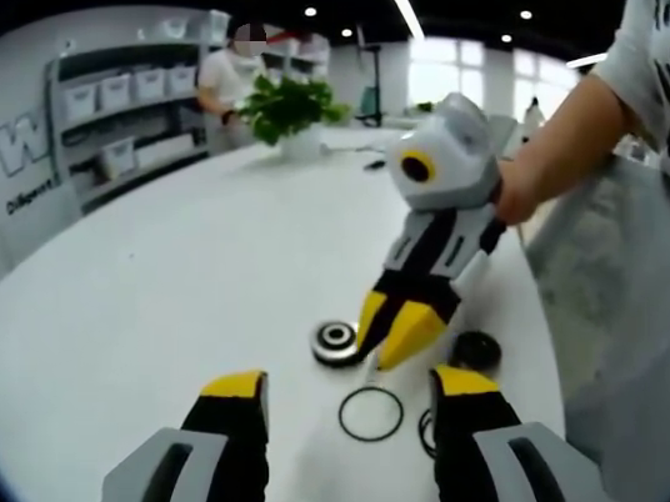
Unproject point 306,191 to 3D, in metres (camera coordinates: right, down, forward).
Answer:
(-0.060, -0.126, 0.556)

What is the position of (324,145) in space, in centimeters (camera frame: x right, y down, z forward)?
(-4.3, -41.0, 97.5)

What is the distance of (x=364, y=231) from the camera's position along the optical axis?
381 mm

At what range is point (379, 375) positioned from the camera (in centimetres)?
18.3

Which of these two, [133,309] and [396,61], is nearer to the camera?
[133,309]

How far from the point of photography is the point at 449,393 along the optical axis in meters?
0.081

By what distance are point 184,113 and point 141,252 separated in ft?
8.554

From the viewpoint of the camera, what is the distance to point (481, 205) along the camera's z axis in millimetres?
167

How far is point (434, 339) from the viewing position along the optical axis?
5.88 inches

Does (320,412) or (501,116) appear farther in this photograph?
(501,116)

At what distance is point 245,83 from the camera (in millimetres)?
1248

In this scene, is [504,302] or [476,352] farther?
[504,302]

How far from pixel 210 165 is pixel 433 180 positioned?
101.7 centimetres

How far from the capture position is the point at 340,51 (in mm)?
3781

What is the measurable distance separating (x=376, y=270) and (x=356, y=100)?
15.082 ft

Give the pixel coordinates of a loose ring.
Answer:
[341, 418]

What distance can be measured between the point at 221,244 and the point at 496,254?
0.392 metres

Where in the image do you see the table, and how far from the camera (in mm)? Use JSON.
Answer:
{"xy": [161, 291], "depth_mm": 278}

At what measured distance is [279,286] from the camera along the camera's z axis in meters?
0.283
